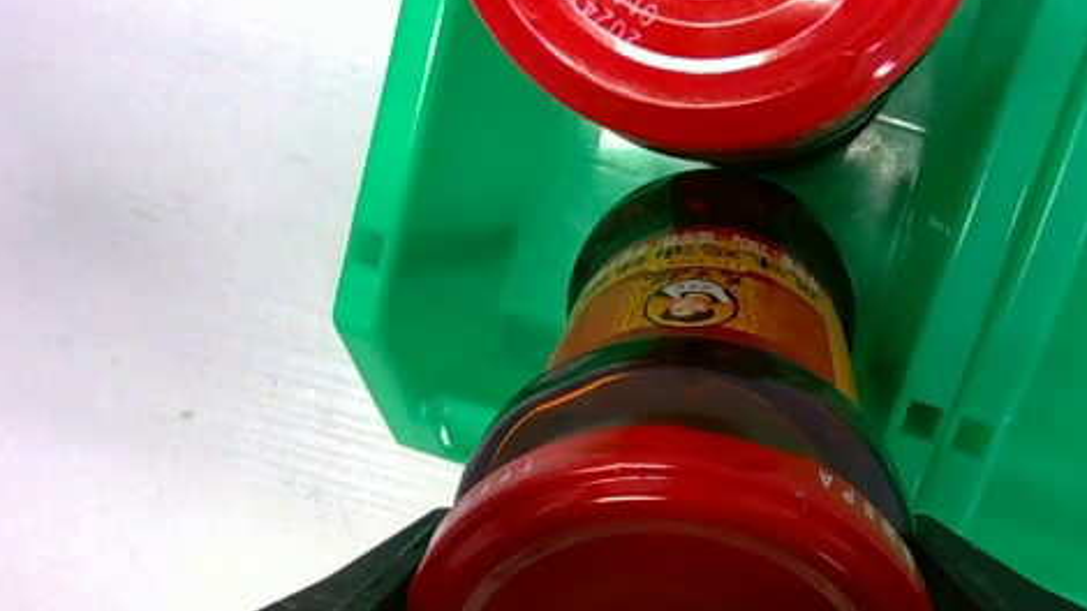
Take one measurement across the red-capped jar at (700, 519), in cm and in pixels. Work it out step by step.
Real size ~ 6.4 cm
Opposite edges: (411, 595), (892, 469)
Size in pixels = sqrt((892 - 411)**2 + (595 - 469)**2) = 497 px
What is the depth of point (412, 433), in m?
0.22
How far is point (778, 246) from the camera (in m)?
0.17
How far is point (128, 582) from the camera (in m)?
0.29
